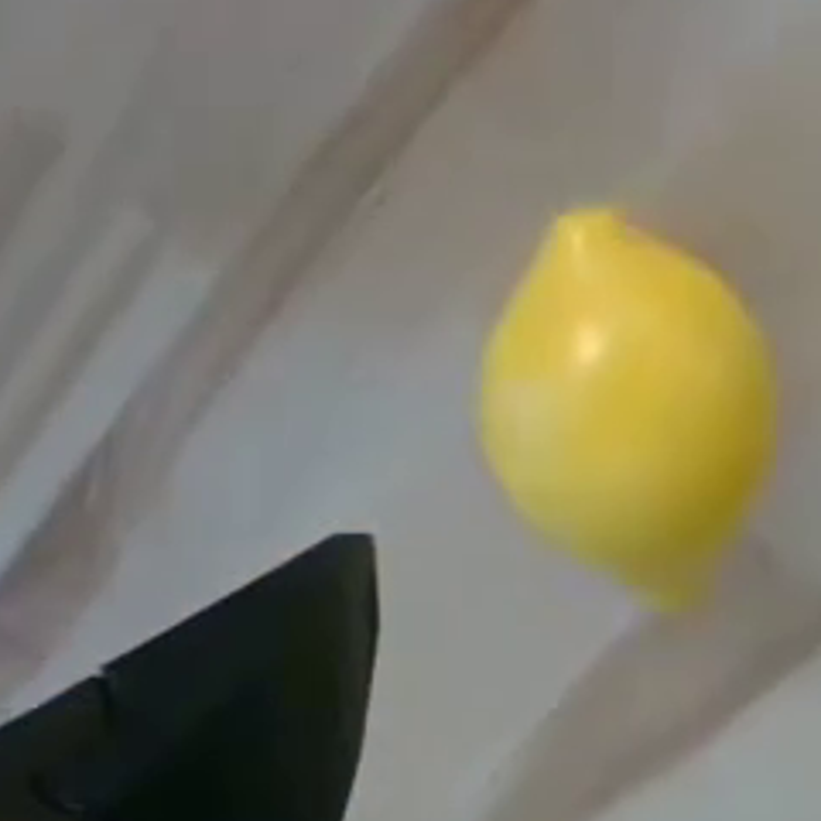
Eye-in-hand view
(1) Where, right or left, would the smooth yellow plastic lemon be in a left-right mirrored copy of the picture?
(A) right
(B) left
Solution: (B) left
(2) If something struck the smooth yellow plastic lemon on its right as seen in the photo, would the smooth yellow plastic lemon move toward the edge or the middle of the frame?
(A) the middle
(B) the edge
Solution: (A) the middle
